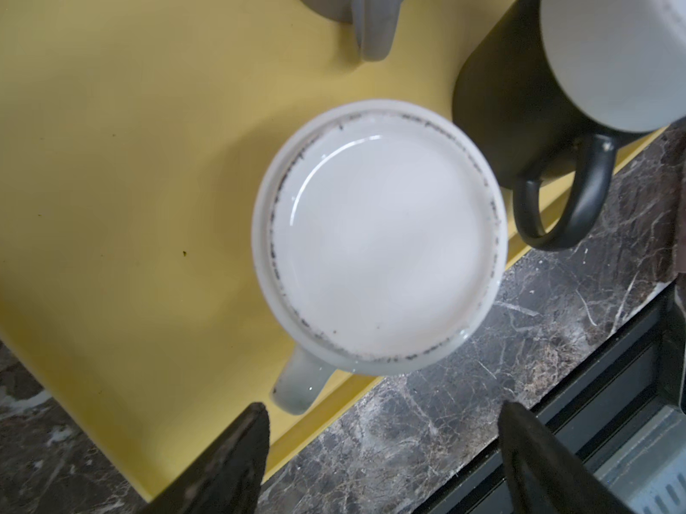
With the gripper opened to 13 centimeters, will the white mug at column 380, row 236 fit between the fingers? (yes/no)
yes
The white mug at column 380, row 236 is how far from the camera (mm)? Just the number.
87
